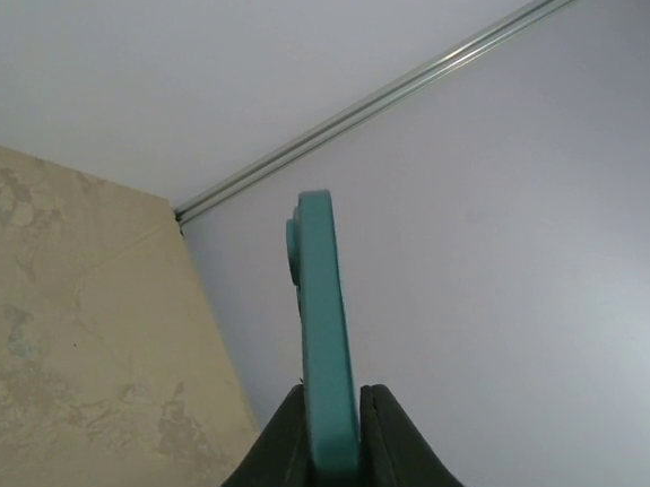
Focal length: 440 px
[INFO] camera-to-pixel (59, 468) distance: 42.3 cm.
[INFO] farther one between pixel (52, 59) and pixel (191, 181): Pixel (191, 181).
[INFO] pixel (623, 67) camera distance: 73.1 cm.
[INFO] pixel (596, 127) range from camera: 73.2 cm.
[INFO] foreground pick, pixel (512, 399) vs pixel (74, 55): Pixel (74, 55).
[INFO] pixel (52, 59) to pixel (74, 55) straight line: 2.1 cm.
[INFO] Euclidean pixel (596, 127)–pixel (59, 468): 88.1 cm.
